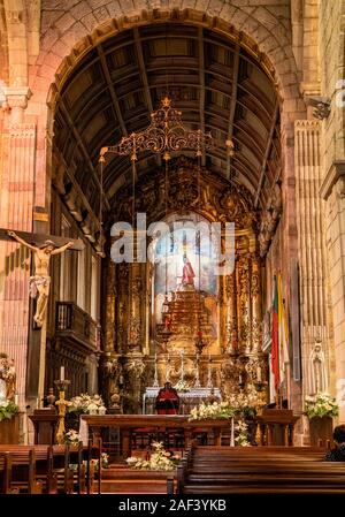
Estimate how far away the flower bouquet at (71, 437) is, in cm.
1307.8
